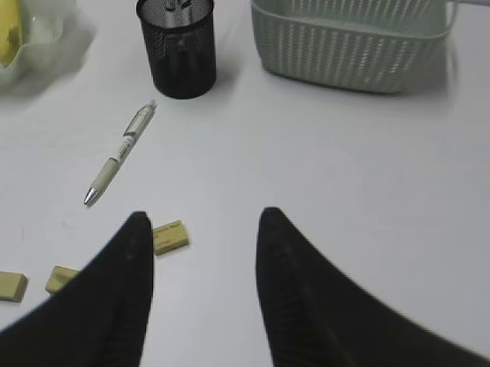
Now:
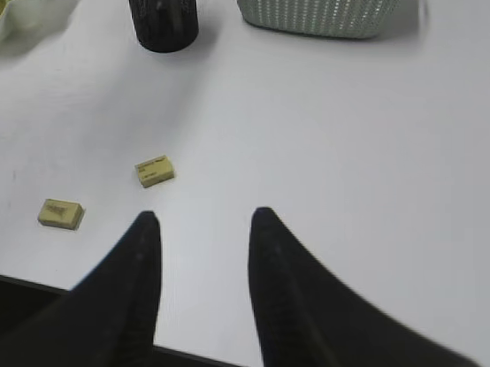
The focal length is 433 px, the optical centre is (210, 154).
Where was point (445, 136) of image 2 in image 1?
[473, 211]
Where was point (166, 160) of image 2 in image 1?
[181, 225]
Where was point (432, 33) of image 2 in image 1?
[460, 90]
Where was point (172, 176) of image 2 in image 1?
[187, 243]
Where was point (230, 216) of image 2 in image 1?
[246, 292]
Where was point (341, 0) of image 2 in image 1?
[368, 58]
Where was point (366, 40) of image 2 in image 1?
[391, 95]
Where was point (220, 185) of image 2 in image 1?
[236, 255]
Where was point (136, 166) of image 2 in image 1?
hidden
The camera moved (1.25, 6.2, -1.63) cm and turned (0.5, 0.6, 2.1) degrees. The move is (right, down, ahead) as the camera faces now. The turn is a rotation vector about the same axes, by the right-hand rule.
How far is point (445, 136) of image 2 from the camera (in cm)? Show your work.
Match in image 1: (473, 211)
Lens distortion: small
Without the rotation = (473, 211) rotated by (-0.5, -0.6, -2.1) degrees = (469, 205)
Shift in y = 205 − 136 = 69 px
Pixels from centre = 205 − 154 = 51 px
Depth = (focal length × move down − pixels from centre × move ahead) ÷ shift = (433 × 6.2 − 51 × (-1.63)) ÷ 69 = (2684.6 − (-83.13)) ÷ 69 = 2767.73 ÷ 69 = 40.1 cm
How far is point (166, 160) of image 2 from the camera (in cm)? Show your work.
Match in image 1: (181, 225)
Lens distortion: small
Without the rotation = (181, 225) rotated by (-0.5, -0.6, -2.1) degrees = (179, 230)
Shift in y = 230 − 160 = 70 px
Pixels from centre = 230 − 154 = 76 px
Depth = (focal length × move down − pixels from centre × move ahead) ÷ shift = (433 × 6.2 − 76 × (-1.63)) ÷ 70 = (2684.6 − (-123.88)) ÷ 70 = 2808.48 ÷ 70 = 40.1 cm
